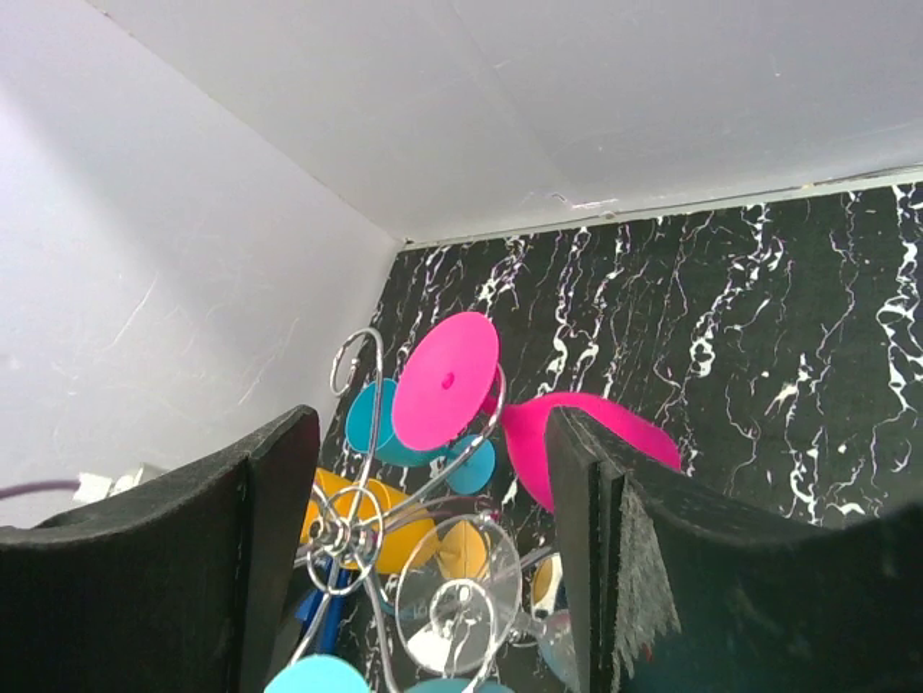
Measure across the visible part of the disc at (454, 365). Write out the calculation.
Physical span ≈ 7.5 cm
Edge pixels: (408, 447), (482, 317)
Span in the image = √((482 − 408)² + (447 − 317)²) = 150 px
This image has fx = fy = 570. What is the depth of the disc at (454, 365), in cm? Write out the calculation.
Distance = focal length × physical span / span in the image = 570 × 7.5 / 150 = 28.5 cm
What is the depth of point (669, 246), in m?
0.646
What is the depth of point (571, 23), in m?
0.521
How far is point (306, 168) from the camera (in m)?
0.886
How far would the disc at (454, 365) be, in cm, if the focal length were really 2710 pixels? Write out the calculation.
Distance = focal length × physical span / span in the image = 2710 × 7.5 / 150 = 135.5 cm
